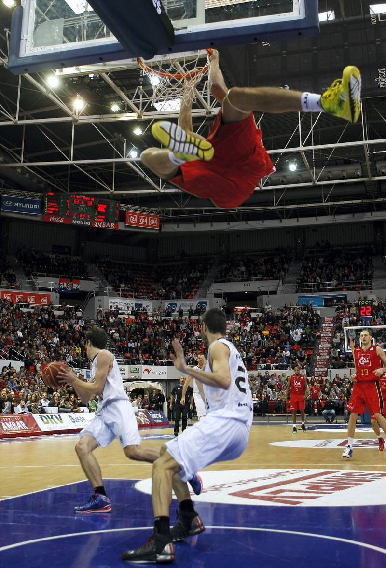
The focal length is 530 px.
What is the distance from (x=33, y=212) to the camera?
2881cm

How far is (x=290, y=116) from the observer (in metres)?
23.5

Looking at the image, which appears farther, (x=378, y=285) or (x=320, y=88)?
(x=378, y=285)

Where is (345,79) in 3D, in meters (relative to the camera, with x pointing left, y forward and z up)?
(-1.11, 3.87, 1.48)

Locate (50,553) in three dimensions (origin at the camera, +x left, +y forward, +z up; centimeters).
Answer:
(100, 376, -189)

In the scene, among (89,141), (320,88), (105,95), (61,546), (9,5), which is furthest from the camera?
(89,141)

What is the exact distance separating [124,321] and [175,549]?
28.6 metres

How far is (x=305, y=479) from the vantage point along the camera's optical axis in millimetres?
6738

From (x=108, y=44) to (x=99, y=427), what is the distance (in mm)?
3889

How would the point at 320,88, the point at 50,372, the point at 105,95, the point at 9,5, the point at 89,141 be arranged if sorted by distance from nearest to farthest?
the point at 50,372 < the point at 320,88 < the point at 9,5 < the point at 105,95 < the point at 89,141

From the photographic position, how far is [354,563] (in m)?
3.39

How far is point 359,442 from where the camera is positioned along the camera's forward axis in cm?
1216

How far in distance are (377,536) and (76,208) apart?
26.6 m

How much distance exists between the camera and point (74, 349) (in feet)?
86.5

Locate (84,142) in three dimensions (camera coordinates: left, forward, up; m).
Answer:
(5.98, 29.48, 7.80)

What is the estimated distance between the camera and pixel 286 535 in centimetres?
411

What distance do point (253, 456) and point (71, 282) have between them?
27056 millimetres

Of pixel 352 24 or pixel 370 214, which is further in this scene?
pixel 370 214

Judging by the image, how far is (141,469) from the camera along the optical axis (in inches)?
328

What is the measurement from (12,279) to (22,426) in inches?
726

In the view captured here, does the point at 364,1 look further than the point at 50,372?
Yes

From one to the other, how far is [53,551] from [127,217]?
28.1 metres

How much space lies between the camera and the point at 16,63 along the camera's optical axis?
549 centimetres
